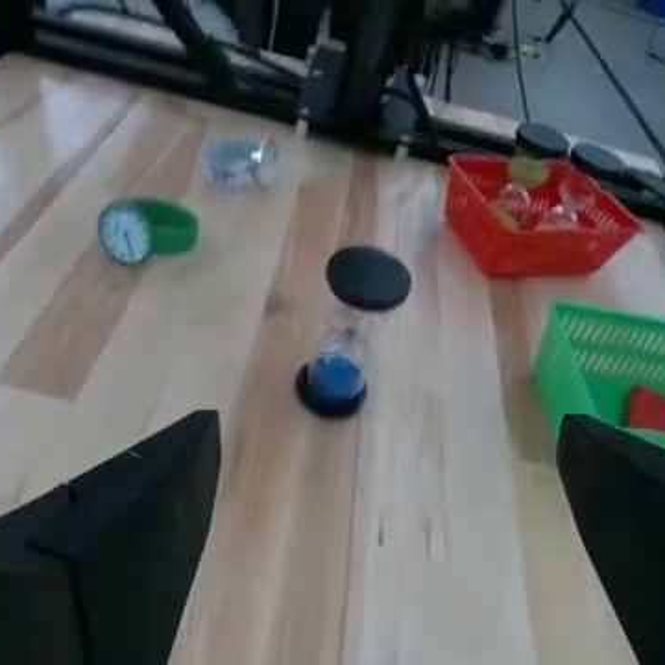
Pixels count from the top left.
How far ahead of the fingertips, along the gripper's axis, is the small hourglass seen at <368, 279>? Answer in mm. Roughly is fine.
209
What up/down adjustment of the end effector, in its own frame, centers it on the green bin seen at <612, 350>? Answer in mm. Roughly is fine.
down by 109
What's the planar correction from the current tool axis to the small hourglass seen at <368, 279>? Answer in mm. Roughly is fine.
right by 6 / down by 28
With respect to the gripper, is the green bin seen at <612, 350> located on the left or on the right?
right
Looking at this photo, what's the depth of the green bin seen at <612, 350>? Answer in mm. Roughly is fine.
439
